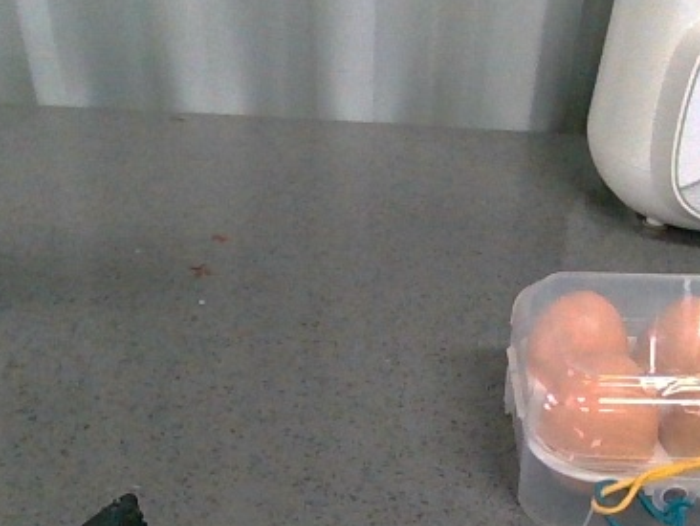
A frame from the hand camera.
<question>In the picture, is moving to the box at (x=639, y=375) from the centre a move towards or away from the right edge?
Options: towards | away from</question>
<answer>towards</answer>
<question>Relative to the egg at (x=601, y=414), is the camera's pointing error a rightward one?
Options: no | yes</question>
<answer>no</answer>
